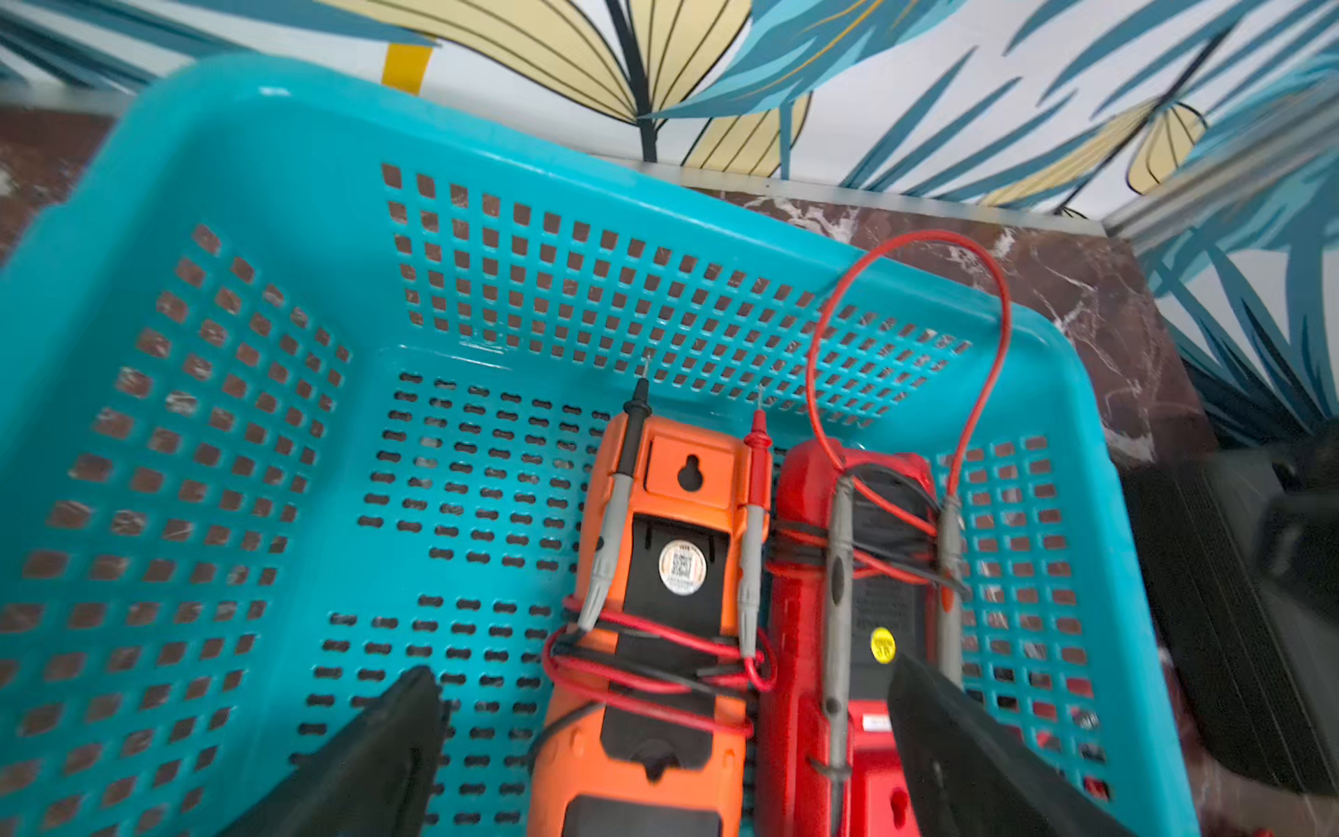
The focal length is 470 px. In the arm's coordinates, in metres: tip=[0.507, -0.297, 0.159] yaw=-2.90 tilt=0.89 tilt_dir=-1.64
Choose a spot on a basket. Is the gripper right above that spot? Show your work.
Basket: pixel (252, 160)
Spot straight below the gripper: (585, 647)
Offset right in the picture ≈ -0.116 m
Offset up in the picture ≈ 0.132 m
Picture right, in the arm's axes = (cos(yaw), sin(yaw)) = (cos(-2.90), sin(-2.90)) = (-0.971, -0.239)
Picture up, in the arm's axes = (-sin(yaw), cos(yaw)) = (0.239, -0.971)
Move = offset right × picture right + offset up × picture up = -0.116 × (-0.971, -0.239) + 0.132 × (0.239, -0.971) = (0.144, -0.100) m
New position = tip + move = (0.507, -0.297) + (0.144, -0.100) = (0.651, -0.397) m
Distance to move = √(0.144² + (-0.100)²) = 0.175 m
Lined up (within 0.02 m)? 0.175 ≥ 0.02, so no
